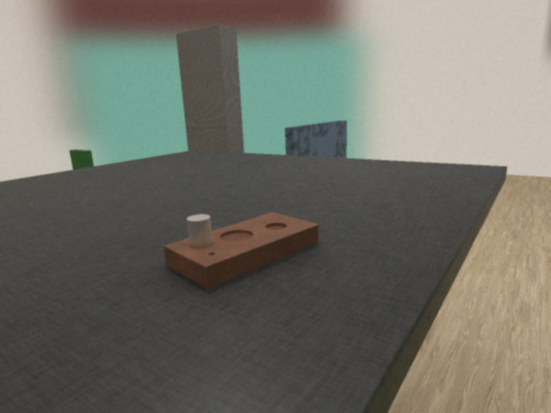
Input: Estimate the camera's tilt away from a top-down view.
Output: Around 75°
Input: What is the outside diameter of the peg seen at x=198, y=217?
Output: Around 2.2 centimeters
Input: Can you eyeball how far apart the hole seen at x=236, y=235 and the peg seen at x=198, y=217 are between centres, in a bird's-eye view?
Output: Around 3.7 centimeters
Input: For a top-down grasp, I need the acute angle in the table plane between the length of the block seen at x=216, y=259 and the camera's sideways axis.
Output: Around 44°
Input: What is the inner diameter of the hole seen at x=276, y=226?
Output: Around 2.4 centimeters
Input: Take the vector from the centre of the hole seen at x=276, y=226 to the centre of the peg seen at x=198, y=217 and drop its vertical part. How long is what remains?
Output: Around 8.4 centimeters
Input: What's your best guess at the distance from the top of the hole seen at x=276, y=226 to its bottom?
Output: Around 0.4 centimeters
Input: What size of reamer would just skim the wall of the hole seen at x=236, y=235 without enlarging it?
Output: Around 3.4 centimeters
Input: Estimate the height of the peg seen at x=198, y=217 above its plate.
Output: Around 2.5 centimeters
